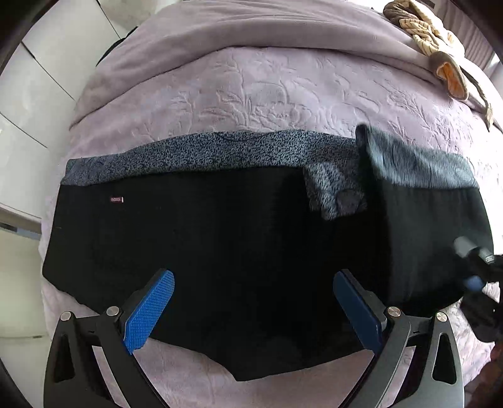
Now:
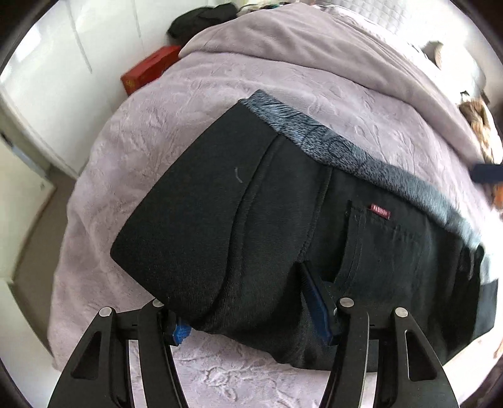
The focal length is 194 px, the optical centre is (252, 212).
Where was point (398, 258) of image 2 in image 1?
[136, 223]
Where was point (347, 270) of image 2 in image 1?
[100, 241]
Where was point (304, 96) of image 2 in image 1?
[104, 131]
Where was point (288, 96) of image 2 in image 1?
[95, 139]
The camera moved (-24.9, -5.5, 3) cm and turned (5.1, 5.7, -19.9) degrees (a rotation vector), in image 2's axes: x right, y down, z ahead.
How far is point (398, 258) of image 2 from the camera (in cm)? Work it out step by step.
Match in image 1: (136, 223)
Lens distortion: too large to triangulate
Depth ≈ 12.3 cm
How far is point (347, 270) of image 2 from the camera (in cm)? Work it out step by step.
Match in image 1: (100, 241)
Lens distortion: too large to triangulate
Depth ≈ 11.5 cm
